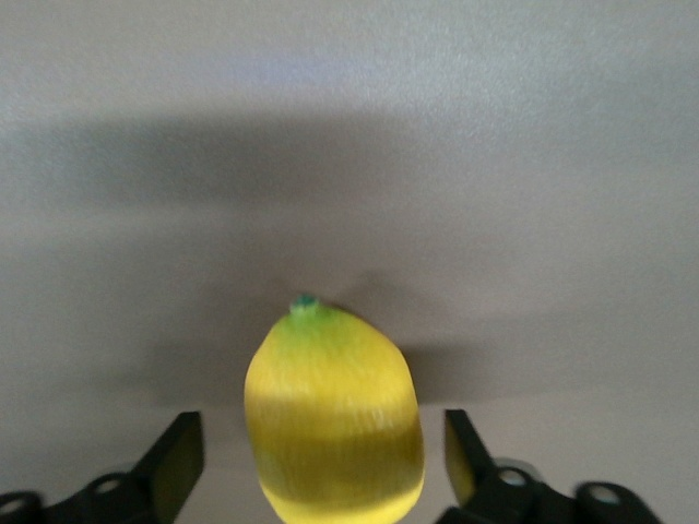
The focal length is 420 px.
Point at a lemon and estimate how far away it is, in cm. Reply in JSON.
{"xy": [333, 417], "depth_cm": 12.8}
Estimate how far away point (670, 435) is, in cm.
18.3
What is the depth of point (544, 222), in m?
0.152
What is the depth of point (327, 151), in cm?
14.5
